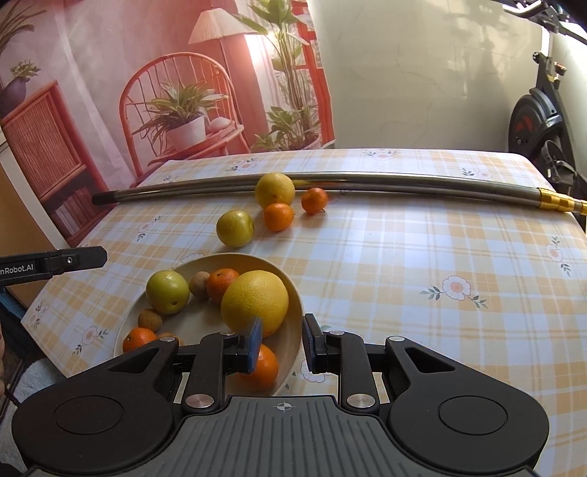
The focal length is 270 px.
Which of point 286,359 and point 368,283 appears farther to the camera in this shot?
point 368,283

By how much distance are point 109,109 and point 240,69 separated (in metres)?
0.478

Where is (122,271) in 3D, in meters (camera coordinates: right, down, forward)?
(-0.245, 0.022, 0.376)

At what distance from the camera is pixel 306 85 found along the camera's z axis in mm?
1018

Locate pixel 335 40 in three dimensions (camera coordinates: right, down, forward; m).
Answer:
(0.267, -1.052, 1.003)

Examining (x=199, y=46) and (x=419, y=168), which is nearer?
(x=419, y=168)

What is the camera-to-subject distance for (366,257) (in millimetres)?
288

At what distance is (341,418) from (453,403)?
1.11 inches

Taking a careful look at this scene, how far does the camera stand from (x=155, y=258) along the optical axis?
37.7cm

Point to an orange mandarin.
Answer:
(262, 369)

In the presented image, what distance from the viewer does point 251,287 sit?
22.1cm

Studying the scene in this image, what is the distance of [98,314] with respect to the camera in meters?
0.318

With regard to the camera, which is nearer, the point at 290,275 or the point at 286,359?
the point at 286,359

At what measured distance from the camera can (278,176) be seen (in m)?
0.356

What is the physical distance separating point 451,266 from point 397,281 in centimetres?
6.6

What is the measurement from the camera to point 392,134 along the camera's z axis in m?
1.260

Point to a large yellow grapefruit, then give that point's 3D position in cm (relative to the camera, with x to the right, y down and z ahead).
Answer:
(254, 302), at (-2.1, 3.6, 21.4)

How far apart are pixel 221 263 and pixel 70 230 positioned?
69.2cm

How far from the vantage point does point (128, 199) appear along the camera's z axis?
561 millimetres
